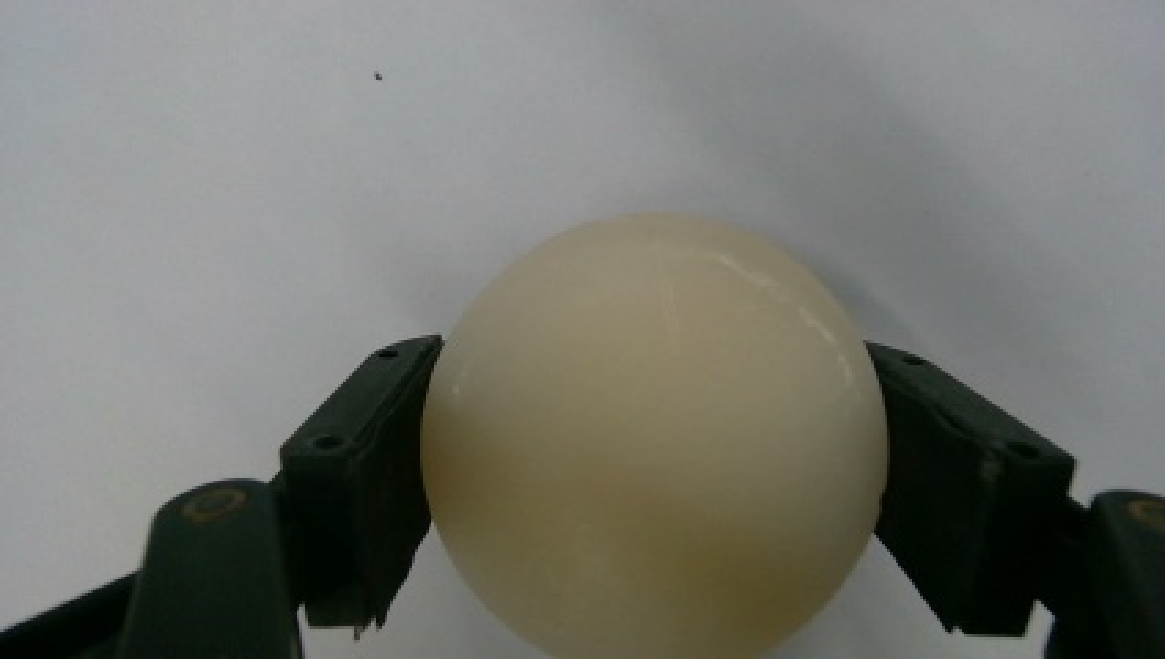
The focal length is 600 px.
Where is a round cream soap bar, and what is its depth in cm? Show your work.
Location: (652, 446)
Endpoints: (424, 437), (886, 437)
Size in pixels = 886 - 424 = 462 px
True size ≈ 6.2 cm
Depth = focal length · true size / size in pixels = 600 · 6.2 / 462 = 8.1 cm
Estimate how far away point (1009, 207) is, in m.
0.111
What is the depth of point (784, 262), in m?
0.079
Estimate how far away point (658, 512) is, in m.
0.075
